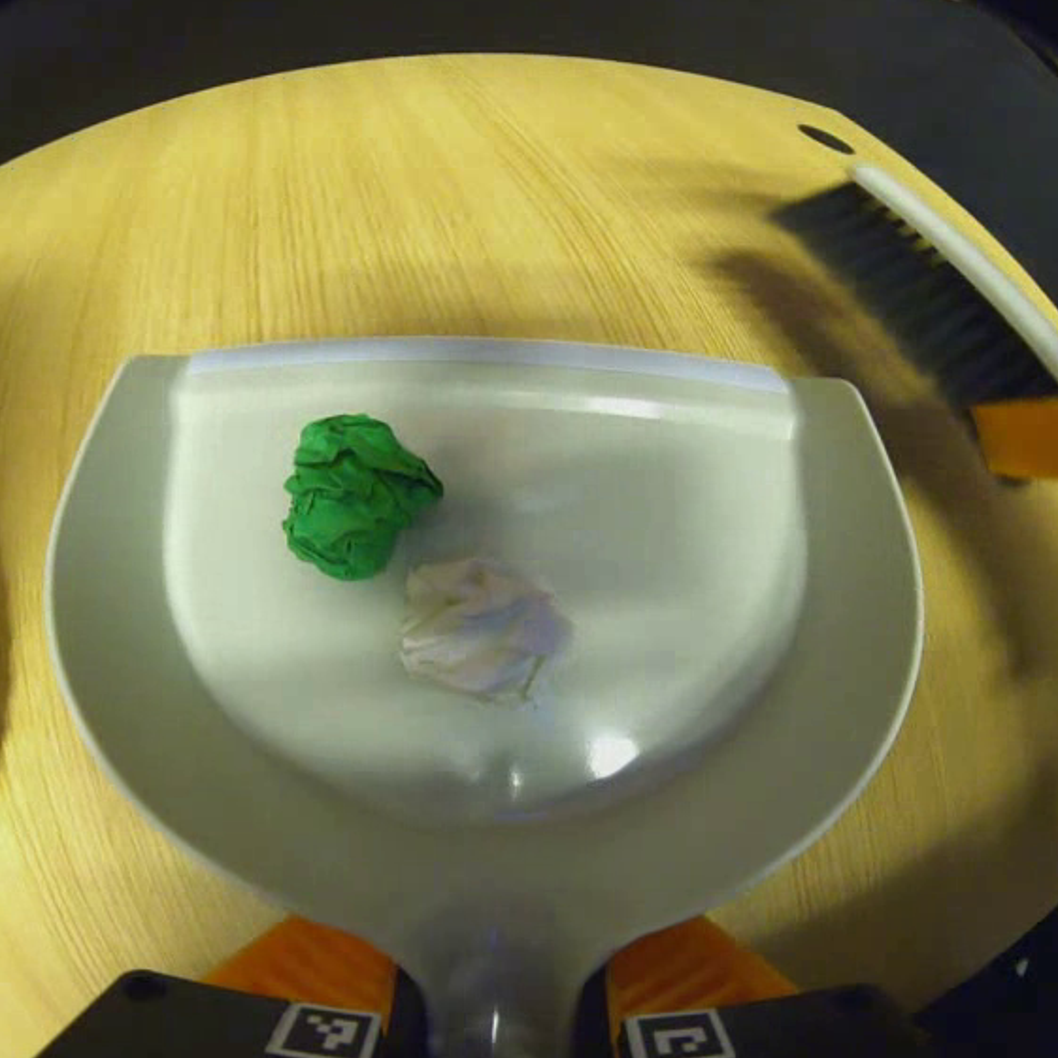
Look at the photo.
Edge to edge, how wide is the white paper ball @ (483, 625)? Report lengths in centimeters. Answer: approximately 3.6 centimeters
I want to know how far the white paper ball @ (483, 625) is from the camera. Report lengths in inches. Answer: approximately 5.2 inches
